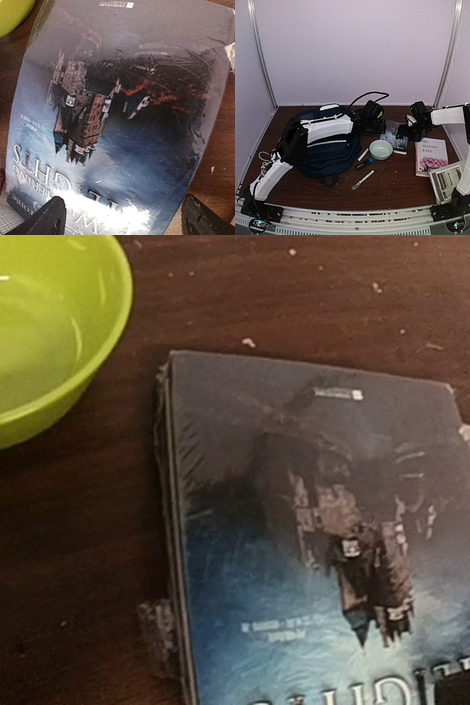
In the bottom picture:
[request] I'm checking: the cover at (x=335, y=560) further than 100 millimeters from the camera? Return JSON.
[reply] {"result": true}
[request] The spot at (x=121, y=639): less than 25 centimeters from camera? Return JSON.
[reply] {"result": true}
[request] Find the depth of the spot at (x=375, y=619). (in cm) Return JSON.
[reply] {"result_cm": 16.8}
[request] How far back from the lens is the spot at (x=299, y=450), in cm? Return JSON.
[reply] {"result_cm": 18.9}
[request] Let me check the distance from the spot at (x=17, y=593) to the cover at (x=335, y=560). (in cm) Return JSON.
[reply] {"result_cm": 11.5}
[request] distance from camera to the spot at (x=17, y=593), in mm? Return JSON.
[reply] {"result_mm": 155}
